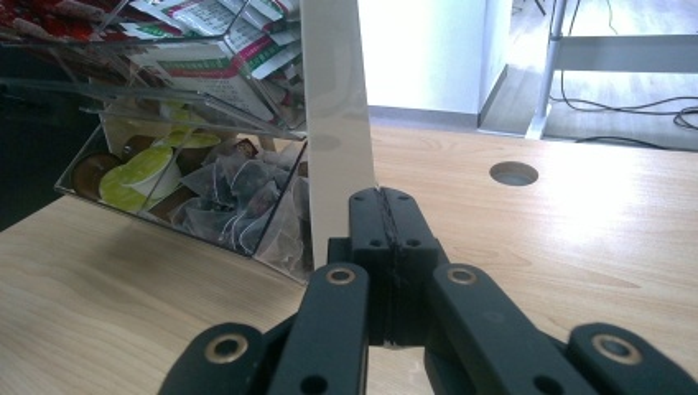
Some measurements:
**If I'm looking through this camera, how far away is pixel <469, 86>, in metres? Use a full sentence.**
Looking through the camera, pixel <469, 86> is about 1.735 metres away.

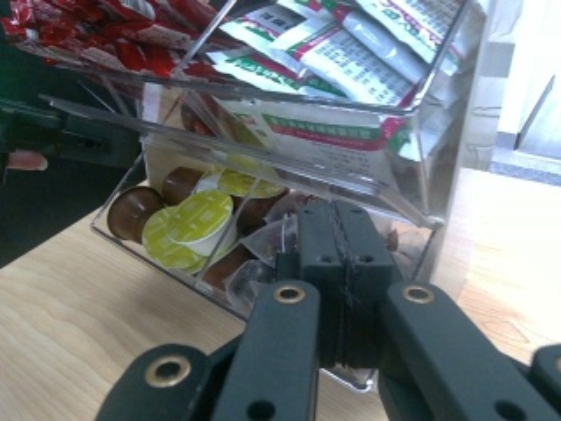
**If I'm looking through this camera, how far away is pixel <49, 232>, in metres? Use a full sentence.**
Looking through the camera, pixel <49, 232> is about 1.112 metres away.

